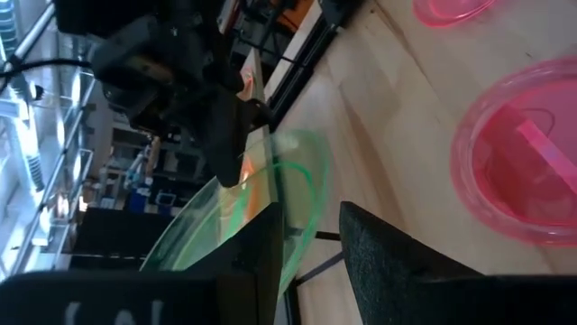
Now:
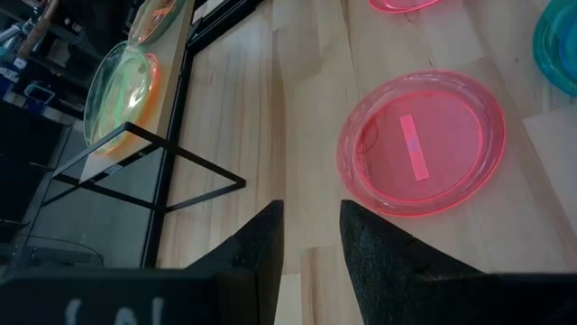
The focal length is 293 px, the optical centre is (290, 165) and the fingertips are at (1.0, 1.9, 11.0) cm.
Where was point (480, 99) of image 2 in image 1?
out of view
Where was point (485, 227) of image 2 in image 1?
out of view
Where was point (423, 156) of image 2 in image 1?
[571, 163]
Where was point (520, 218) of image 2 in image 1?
out of view
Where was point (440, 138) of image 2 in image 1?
out of view
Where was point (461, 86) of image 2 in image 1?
out of view
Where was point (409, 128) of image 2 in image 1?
[536, 136]
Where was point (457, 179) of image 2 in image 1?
out of view
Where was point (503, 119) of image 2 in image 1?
out of view
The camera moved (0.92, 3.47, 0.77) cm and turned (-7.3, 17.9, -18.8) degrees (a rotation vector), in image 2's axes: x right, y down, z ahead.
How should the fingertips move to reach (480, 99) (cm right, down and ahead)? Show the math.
In image 1: out of view, so can't triangulate
Depth ~ 26.9 cm
Right of the camera ~ 17.7 cm
Down from the camera ~ -6.1 cm
From the fingertips = (right, down, depth) - fingertips = (17.7, -6.1, 26.9) - (1.0, 1.9, 11.0) = (16.7, -8.0, 15.9) cm
Between the fingers? no
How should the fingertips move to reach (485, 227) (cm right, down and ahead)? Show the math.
In image 1: out of view, so can't triangulate
Depth ~ 23.8 cm
Right of the camera ~ 16.0 cm
Down from the camera ~ 5.0 cm
From the fingertips = (right, down, depth) - fingertips = (16.0, 5.0, 23.8) - (1.0, 1.9, 11.0) = (15.0, 3.1, 12.8) cm
Between the fingers? no
